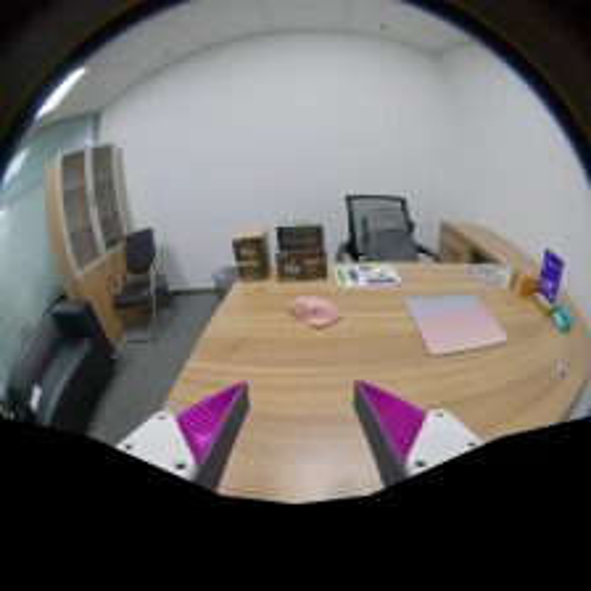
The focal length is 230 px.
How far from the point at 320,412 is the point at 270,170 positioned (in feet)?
5.90

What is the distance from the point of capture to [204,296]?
2.27 metres

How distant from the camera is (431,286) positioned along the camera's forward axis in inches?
24.47

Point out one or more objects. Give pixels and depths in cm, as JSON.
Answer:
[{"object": "wooden table", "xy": [291, 383], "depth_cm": 38.5}, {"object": "black office chair", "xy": [386, 233], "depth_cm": 126.8}, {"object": "small pink mouse", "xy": [317, 312], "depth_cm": 53.2}]

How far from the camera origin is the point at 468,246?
104.7cm

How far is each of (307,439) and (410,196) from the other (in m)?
1.95

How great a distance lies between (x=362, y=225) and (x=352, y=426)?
122.8cm

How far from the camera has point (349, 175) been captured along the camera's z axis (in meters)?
1.63

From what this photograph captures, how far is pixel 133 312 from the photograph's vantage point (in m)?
1.93

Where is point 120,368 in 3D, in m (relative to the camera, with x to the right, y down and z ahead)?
(-1.431, 0.595, 1.387)

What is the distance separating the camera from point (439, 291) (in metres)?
0.59

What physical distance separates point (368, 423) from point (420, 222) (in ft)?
6.80

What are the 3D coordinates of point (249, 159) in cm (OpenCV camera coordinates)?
(-37.7, -109.5, 161.4)

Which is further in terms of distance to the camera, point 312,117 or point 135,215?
point 135,215

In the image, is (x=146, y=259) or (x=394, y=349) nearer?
(x=394, y=349)

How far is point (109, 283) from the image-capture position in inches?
63.04

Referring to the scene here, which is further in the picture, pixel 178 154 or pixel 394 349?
pixel 178 154

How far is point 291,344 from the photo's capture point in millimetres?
475
